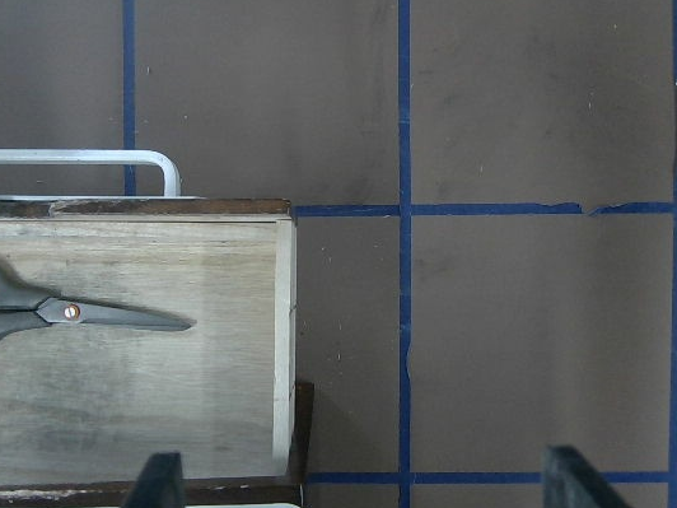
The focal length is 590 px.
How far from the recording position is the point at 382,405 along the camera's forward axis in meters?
0.54

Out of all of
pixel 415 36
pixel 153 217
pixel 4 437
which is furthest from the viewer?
pixel 415 36

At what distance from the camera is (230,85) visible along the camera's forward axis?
1.706 feet

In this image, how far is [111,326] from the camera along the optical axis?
0.40 meters

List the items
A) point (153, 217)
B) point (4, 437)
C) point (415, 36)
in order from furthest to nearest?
point (415, 36), point (4, 437), point (153, 217)

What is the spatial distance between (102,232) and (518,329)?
0.36m

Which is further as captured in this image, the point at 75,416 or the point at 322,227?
the point at 322,227

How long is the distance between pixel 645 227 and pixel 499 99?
0.563ft

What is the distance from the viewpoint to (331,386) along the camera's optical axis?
1.754ft

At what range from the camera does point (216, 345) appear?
40.3 centimetres

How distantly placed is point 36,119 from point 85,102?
4.8 centimetres

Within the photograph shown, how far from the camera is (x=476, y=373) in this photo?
1.760 feet

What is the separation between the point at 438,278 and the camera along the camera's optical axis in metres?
0.53

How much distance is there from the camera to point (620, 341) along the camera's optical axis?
21.16 inches

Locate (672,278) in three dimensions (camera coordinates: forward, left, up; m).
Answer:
(0.536, -0.296, -0.021)

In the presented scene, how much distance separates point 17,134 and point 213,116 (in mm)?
179

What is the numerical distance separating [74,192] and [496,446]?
44.4 cm

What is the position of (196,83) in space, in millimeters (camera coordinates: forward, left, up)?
(519, 126, 152)

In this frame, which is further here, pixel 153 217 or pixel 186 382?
pixel 186 382

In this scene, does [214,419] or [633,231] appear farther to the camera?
[633,231]

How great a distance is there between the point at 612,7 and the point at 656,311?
27.0 cm

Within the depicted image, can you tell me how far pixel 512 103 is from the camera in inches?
20.68

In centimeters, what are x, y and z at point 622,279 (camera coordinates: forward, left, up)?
(53.5, -25.2, -2.3)
